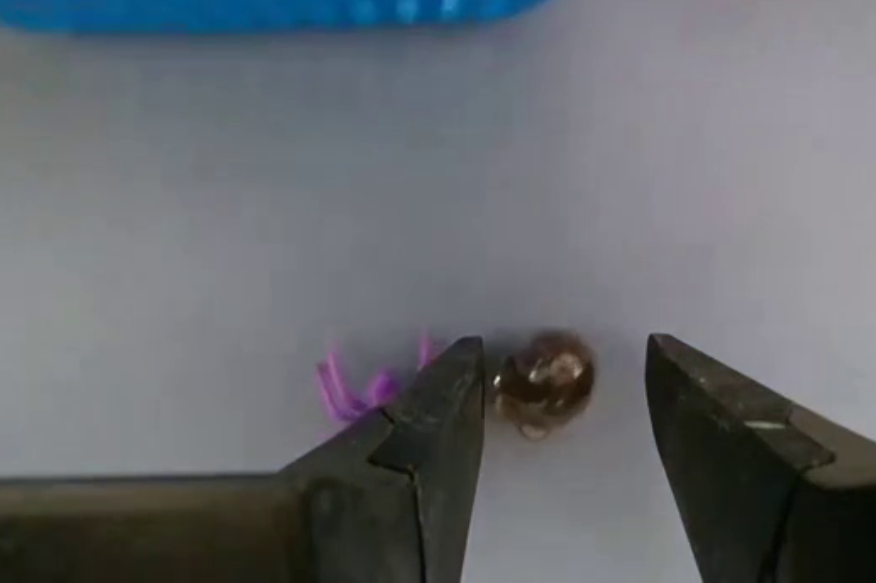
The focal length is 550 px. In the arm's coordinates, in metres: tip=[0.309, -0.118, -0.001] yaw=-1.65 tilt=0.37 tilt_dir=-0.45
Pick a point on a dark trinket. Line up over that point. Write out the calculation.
Dark trinket: pixel (544, 380)
Where the gripper would land: (563, 372)
Gap right in the picture ≈ -0.005 m
Gap up in the picture ≈ 0.000 m
Picture right, in the arm's axes = (cos(yaw), sin(yaw)) = (cos(-1.65), sin(-1.65)) = (-0.079, -0.997)
Picture up, in the arm's axes = (-sin(yaw), cos(yaw)) = (0.997, -0.079)
Move = gap right × picture right + gap up × picture up = -0.005 × (-0.079, -0.997) + 0.000 × (0.997, -0.079) = (0.000, 0.005) m
Target = tip + move = (0.309, -0.118) + (0.000, 0.005) = (0.309, -0.113) m
Distance to move = √(0.000² + 0.005²) = 0.005 m
Lined up before moving (within 0.02 m)? 0.005 < 0.02, so yes
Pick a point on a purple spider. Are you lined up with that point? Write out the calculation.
Purple spider: pixel (378, 385)
Where the gripper would land: (563, 372)
Gap right in the picture ≈ -0.036 m
Gap up in the picture ≈ -0.002 m
Picture right, in the arm's axes = (cos(yaw), sin(yaw)) = (cos(-1.65), sin(-1.65)) = (-0.079, -0.997)
Picture up, in the arm's axes = (-sin(yaw), cos(yaw)) = (0.997, -0.079)
Move = gap right × picture right + gap up × picture up = -0.036 × (-0.079, -0.997) + (-0.002) × (0.997, -0.079) = (0.001, 0.036) m
Target = tip + move = (0.309, -0.118) + (0.001, 0.036) = (0.310, -0.082) m
Distance to move = √(0.001² + 0.036²) = 0.036 m
Lined up (within 0.02 m)? 0.036 ≥ 0.02, so no
